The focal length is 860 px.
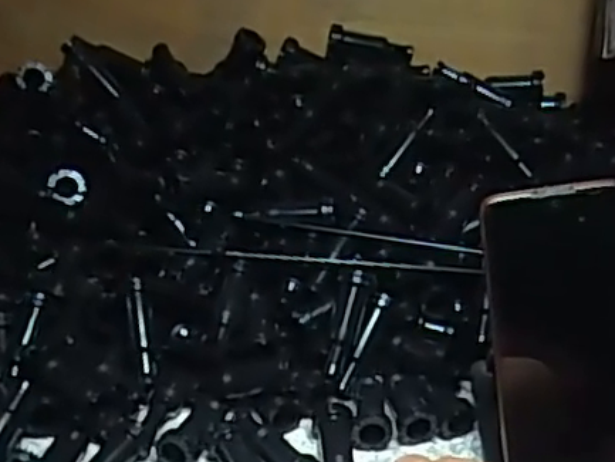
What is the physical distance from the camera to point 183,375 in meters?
0.529

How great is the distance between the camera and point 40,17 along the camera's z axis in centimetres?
73.4

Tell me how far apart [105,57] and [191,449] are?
14.00 inches

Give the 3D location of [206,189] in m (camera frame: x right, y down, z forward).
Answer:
(-0.067, -0.027, 0.588)

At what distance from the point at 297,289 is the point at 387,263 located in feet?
0.195

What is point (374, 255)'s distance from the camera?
56.1cm

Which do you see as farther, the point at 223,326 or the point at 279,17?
the point at 279,17

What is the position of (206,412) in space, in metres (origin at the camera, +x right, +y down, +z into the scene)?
(-0.059, 0.107, 0.513)

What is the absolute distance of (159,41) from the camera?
2.332ft

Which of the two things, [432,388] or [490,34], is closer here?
[432,388]

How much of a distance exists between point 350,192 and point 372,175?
22 millimetres

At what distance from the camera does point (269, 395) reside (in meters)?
0.509

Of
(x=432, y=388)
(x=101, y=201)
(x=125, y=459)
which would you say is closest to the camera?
(x=125, y=459)

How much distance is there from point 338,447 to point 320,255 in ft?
0.430

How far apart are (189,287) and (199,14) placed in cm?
26.5

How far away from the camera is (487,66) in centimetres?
69.2

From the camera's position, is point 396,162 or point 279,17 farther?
point 279,17

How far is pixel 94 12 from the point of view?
0.711 m

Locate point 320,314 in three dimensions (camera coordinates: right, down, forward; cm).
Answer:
(0.8, 5.2, 53.9)

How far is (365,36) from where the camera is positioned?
688 mm

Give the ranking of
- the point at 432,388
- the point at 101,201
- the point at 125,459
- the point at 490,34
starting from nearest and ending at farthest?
the point at 125,459, the point at 432,388, the point at 101,201, the point at 490,34

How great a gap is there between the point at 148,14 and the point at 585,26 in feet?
1.135

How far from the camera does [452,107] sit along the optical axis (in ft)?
2.069
